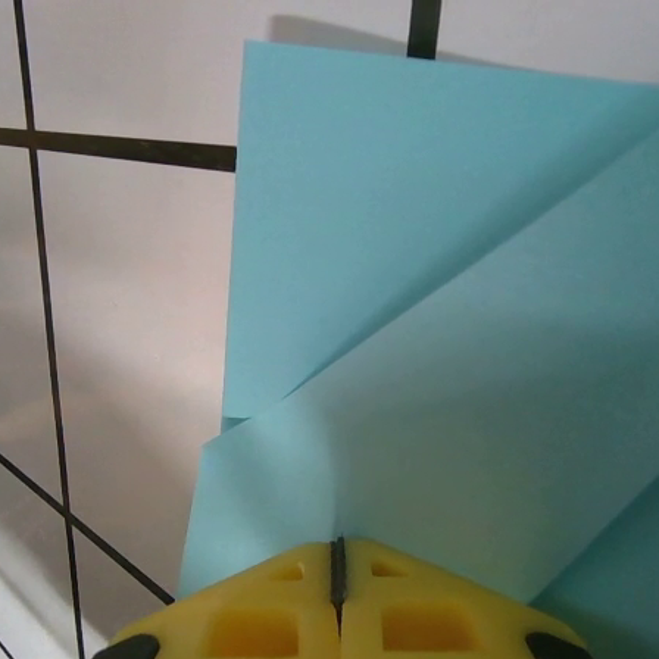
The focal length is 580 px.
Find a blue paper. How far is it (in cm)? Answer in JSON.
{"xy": [486, 433], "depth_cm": 7.3}
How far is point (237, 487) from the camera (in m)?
0.107
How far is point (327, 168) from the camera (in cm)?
7.8
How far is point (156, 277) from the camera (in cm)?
11.1
